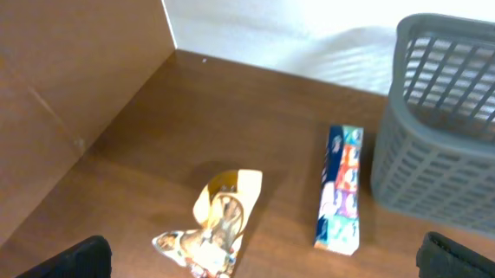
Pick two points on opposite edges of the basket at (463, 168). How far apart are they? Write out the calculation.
Actual size: about 36.5 cm
Opposite edges: (460, 227), (491, 23)
Size in the image = sqrt((491 - 460)^2 + (227 - 23)^2) = 206 px
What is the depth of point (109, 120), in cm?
68.3
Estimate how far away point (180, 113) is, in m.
0.712
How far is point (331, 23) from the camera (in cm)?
65.7
